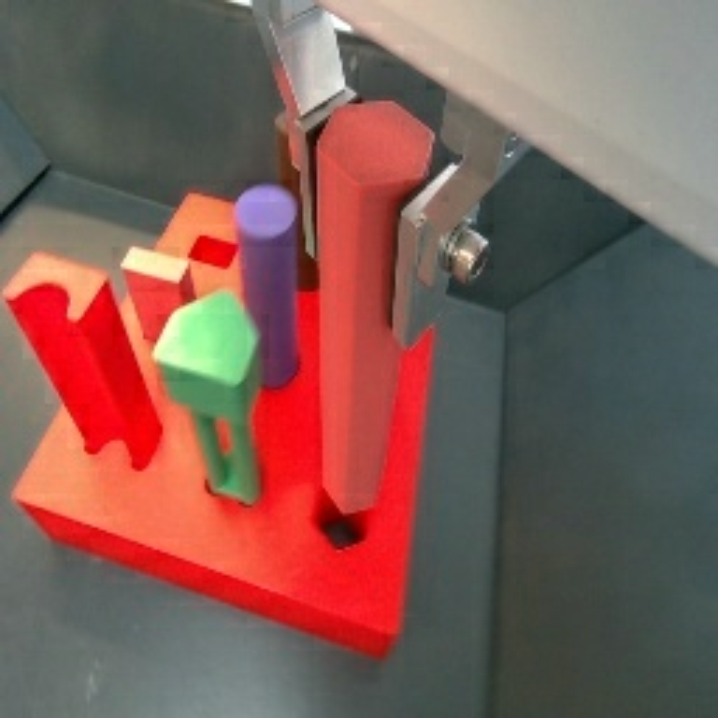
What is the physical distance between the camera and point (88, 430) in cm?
25.7

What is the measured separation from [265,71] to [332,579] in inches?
12.20

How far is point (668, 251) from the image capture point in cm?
31.6

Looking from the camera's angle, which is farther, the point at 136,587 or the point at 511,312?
the point at 511,312

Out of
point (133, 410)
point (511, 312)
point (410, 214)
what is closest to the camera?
point (410, 214)

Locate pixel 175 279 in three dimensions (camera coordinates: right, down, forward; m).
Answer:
(-0.109, -0.037, 0.271)

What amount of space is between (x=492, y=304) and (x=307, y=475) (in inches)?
9.48

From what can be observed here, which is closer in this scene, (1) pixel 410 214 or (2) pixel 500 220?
(1) pixel 410 214

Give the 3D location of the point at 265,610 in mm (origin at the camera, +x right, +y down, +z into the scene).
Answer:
(-52, 115, 266)

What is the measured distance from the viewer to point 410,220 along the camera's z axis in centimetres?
11.9

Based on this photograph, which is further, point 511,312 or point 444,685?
point 511,312

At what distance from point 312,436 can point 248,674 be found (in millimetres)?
114

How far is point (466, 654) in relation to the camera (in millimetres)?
278

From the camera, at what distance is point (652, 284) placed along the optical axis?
1.027 feet

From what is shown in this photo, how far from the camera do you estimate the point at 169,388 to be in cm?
19.3

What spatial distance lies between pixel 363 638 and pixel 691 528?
183 millimetres

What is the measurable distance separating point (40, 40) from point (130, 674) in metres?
0.429

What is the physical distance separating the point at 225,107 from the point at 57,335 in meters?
0.244

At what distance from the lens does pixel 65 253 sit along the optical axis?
412 mm

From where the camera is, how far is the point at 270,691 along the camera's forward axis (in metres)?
0.260

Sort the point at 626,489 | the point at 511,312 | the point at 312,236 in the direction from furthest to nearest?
the point at 511,312, the point at 626,489, the point at 312,236

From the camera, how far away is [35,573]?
0.279 metres

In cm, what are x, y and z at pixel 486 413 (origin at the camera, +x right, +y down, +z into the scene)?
(11.4, 3.4, 36.7)
